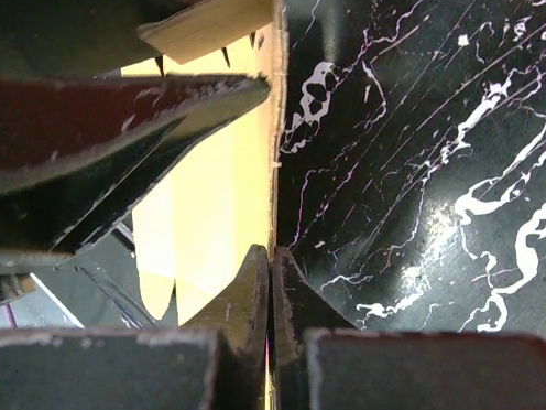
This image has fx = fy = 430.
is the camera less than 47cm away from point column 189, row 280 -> yes
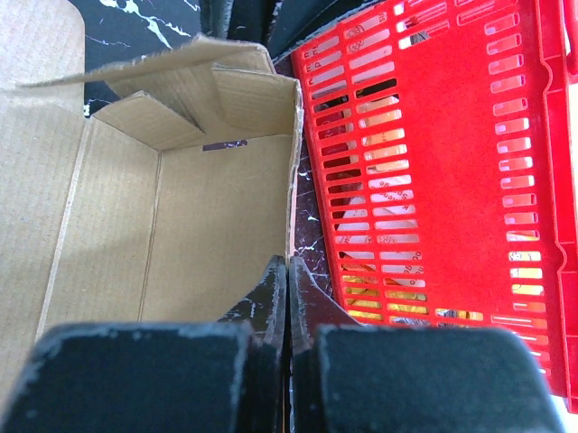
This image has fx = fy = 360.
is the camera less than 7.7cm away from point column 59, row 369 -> yes
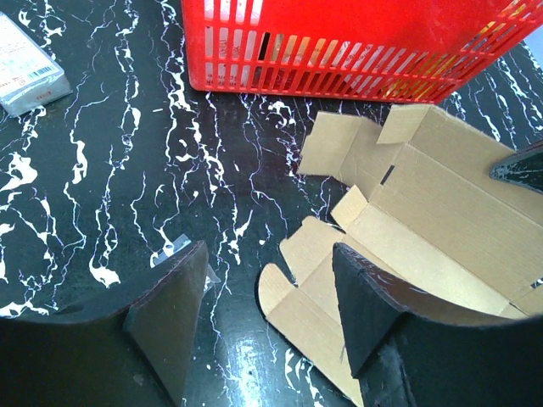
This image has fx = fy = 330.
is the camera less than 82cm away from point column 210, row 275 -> yes
